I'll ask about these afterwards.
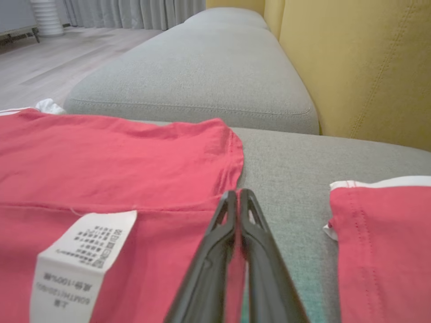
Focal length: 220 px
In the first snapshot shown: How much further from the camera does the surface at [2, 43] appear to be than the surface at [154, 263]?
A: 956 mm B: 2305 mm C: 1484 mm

B

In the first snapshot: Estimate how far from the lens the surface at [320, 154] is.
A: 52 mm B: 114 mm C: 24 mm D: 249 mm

D

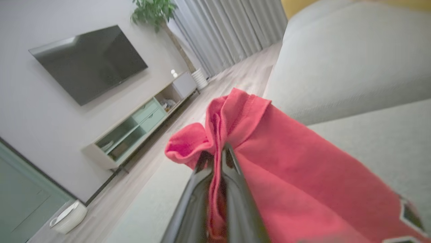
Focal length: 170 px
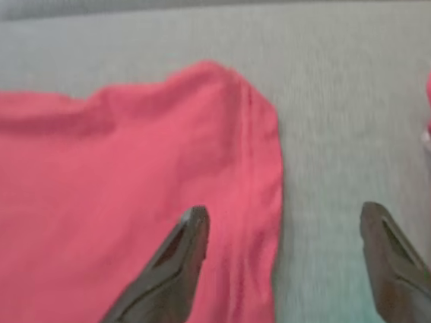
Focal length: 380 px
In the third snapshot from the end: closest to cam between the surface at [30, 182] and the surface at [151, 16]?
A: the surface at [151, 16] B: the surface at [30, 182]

B

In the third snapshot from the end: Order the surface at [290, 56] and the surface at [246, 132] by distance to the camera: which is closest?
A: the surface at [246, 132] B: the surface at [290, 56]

A

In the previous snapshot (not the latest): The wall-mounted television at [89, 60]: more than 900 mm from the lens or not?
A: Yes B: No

A

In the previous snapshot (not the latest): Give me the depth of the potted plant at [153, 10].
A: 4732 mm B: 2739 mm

B

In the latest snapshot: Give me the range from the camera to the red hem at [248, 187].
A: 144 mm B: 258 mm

A

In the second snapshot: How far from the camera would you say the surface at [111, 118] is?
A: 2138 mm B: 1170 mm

A

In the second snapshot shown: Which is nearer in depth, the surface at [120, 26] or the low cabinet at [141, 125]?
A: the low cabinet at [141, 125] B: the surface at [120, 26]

A

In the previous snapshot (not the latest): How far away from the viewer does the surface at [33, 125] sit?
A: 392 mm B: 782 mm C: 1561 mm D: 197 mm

C

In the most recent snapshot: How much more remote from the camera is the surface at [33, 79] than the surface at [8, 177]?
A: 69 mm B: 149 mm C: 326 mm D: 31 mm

A

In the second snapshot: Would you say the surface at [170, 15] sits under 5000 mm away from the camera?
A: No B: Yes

B

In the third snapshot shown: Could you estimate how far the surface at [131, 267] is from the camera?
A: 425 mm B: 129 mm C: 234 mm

B

